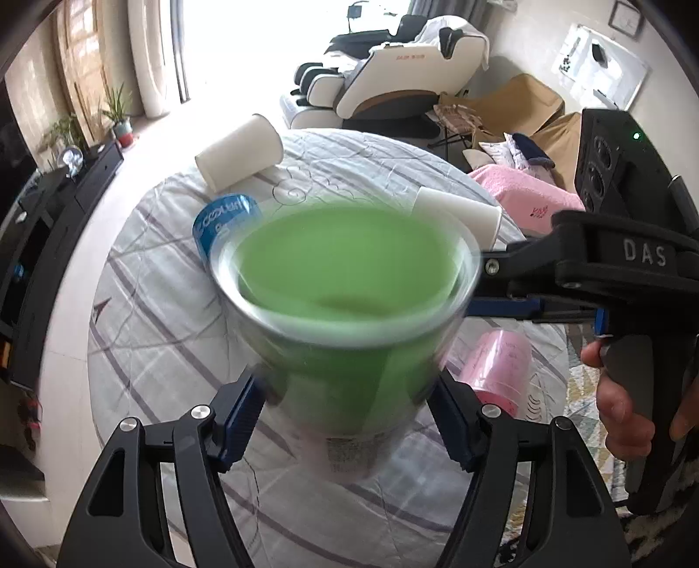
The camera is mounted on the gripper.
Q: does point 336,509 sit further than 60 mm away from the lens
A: yes
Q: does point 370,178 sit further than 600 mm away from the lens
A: no
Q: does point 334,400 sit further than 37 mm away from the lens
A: yes
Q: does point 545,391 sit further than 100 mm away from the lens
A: yes
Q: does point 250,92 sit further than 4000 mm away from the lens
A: no
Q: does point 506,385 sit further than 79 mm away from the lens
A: yes
